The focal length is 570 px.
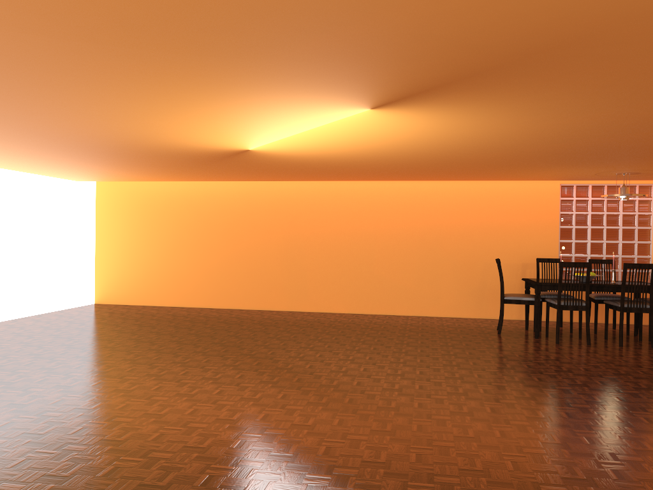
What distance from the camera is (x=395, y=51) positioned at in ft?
7.16

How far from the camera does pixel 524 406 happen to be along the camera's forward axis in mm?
3387

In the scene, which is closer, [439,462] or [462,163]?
[439,462]

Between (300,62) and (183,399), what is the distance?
2.14m

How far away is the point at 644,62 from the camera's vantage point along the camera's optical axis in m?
2.27

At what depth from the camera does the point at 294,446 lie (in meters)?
2.69

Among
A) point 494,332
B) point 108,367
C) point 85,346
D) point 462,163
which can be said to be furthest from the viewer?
point 494,332

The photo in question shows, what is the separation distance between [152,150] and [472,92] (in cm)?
301

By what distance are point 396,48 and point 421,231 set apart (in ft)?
17.4

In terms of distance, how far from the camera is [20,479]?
227cm

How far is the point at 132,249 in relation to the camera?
8039 mm

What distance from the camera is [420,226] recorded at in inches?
289

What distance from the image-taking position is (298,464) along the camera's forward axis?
97.1 inches

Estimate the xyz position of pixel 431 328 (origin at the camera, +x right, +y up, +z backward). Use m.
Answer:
(1.18, -0.94, -6.36)

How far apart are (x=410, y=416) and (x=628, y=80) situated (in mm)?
2014

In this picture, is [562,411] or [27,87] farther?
[562,411]

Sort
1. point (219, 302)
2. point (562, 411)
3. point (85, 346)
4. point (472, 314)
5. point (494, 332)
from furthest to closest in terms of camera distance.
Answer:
point (219, 302) → point (472, 314) → point (494, 332) → point (85, 346) → point (562, 411)

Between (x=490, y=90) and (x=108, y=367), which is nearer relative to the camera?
(x=490, y=90)

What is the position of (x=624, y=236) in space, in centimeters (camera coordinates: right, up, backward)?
(366, 11, -694)

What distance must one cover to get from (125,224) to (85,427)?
5529 millimetres

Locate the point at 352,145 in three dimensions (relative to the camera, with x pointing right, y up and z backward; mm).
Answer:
(205, 772, -4373)

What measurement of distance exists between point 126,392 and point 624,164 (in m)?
4.63

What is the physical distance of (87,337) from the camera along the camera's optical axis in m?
5.43
